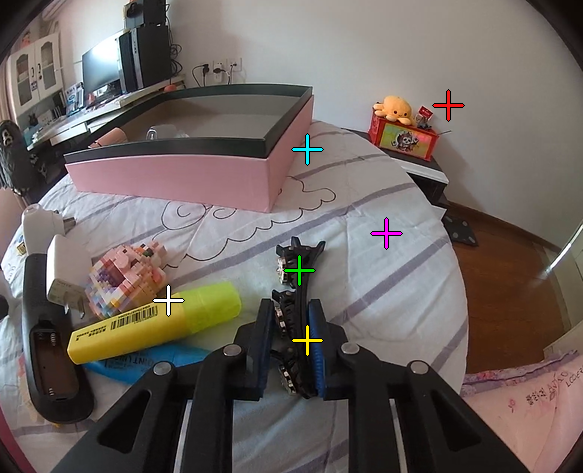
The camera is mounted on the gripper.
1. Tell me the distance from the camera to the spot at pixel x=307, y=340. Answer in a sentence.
I'd estimate 9.8 centimeters.
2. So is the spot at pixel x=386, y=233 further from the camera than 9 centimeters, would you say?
Yes.
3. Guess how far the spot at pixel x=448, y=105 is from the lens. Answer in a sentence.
Its depth is about 91.4 centimeters.
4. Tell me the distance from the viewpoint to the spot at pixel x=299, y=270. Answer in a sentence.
That's 12.8 centimeters.
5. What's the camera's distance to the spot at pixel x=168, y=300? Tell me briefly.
About 10.2 centimeters.
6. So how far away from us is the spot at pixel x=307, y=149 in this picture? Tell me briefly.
Looks like 25.1 centimeters.
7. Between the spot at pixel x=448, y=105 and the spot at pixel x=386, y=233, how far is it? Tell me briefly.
Straight line: 134.2 centimeters.
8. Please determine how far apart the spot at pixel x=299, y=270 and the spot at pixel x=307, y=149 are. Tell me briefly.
About 17.2 centimeters.
